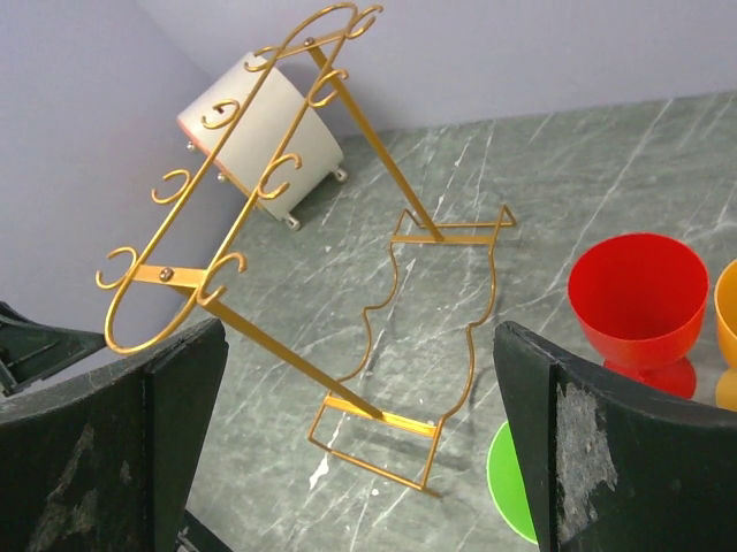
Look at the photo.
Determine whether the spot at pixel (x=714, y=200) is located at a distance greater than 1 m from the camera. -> No
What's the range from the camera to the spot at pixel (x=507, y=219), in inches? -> ~23.6 in
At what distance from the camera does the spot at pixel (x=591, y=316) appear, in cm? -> ~34.2 cm
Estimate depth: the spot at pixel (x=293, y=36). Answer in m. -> ~0.409 m
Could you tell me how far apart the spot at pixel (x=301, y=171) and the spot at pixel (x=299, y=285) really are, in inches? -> ~7.4 in
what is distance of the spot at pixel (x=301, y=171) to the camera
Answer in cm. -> ~75.1 cm
